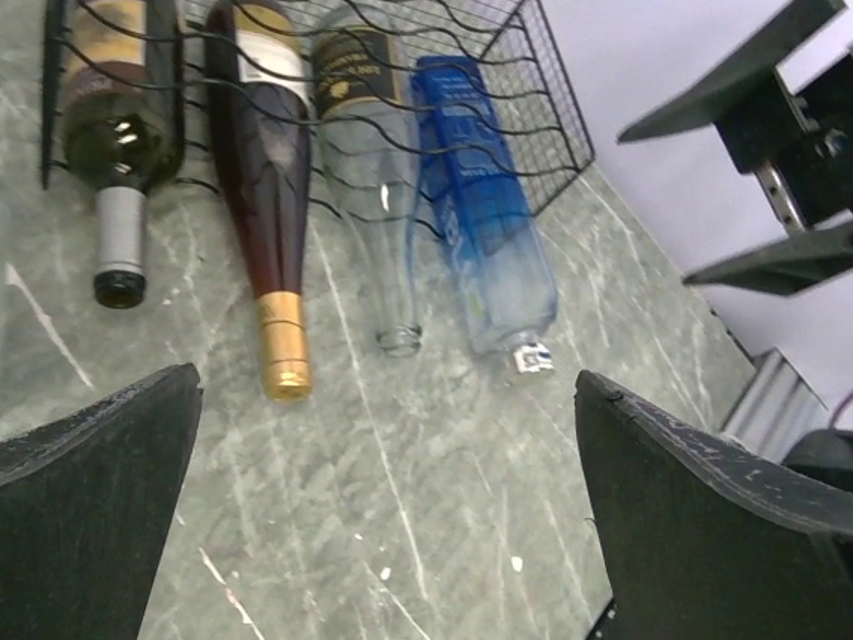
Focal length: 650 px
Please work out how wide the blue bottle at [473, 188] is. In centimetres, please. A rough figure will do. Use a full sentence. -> The width across the blue bottle at [473, 188] works out to 7 centimetres.
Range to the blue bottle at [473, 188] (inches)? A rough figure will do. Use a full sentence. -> Measured from the camera, the blue bottle at [473, 188] is 21 inches away.
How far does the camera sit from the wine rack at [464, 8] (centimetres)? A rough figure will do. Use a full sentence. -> The wine rack at [464, 8] sits 79 centimetres from the camera.
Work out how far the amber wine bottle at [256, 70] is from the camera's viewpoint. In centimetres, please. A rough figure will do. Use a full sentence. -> The amber wine bottle at [256, 70] is at a depth of 46 centimetres.
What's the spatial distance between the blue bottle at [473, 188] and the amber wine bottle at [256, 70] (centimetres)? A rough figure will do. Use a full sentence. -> In the real scene, the blue bottle at [473, 188] and the amber wine bottle at [256, 70] are separated by 19 centimetres, point to point.
